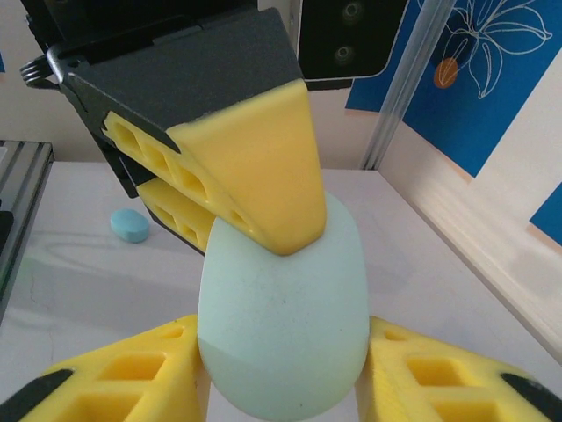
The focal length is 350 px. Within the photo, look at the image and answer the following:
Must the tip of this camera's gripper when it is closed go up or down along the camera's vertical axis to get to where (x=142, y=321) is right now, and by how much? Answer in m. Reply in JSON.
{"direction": "down", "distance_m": 0.097}

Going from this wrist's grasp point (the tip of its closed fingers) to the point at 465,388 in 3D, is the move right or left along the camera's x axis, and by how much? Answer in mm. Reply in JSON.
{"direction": "right", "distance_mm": 31}

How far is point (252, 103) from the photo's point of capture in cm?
7.6

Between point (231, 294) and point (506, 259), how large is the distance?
0.659 meters

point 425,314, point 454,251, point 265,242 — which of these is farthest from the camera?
point 454,251

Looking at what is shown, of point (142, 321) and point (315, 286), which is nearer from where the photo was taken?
point (315, 286)

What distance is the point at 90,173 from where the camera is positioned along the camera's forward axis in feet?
1.975

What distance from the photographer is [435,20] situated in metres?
0.701

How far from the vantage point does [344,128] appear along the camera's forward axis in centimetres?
83.7

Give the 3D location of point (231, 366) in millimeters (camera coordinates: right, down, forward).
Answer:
(-11, 35, 77)

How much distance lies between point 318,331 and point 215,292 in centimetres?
2.5

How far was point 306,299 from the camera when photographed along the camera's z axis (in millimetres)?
80

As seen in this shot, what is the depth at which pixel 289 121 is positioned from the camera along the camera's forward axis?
78 mm

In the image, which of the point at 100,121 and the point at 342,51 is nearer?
the point at 100,121

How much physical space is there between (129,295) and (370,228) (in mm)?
440

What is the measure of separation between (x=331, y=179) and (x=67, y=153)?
54.6cm

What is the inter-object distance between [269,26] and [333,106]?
28.96 inches

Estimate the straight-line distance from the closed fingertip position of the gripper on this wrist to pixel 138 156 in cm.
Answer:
6.4

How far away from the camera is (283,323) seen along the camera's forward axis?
0.253ft

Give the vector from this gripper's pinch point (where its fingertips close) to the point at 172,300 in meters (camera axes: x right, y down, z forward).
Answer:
(-0.137, 0.080, 0.344)

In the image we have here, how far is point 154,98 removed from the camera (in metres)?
0.078

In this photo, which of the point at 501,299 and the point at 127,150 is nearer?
the point at 127,150

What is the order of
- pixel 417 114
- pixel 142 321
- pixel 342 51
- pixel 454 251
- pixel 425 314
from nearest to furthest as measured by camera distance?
pixel 342 51 → pixel 142 321 → pixel 425 314 → pixel 454 251 → pixel 417 114

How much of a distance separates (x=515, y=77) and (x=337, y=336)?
68.5 centimetres

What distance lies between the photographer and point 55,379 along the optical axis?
0.199ft

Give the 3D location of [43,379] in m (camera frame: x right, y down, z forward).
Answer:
(-0.042, 0.030, 0.061)

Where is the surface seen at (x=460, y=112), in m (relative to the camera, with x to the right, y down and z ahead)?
(0.359, -0.194, 0.678)
